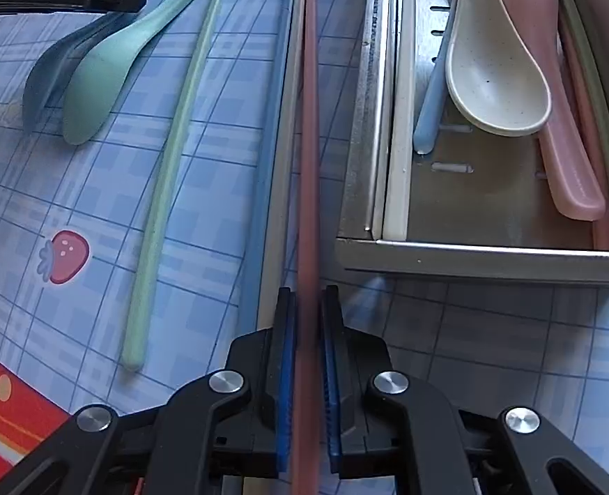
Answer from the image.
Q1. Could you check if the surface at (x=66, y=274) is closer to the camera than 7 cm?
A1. no

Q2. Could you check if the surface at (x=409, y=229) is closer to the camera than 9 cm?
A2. no

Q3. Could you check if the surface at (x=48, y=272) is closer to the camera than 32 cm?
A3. yes

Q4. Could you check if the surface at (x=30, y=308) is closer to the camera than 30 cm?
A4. yes

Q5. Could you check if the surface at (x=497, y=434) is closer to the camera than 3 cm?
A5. no

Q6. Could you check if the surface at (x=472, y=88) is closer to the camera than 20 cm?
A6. yes

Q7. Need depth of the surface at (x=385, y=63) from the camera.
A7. 11.1 cm

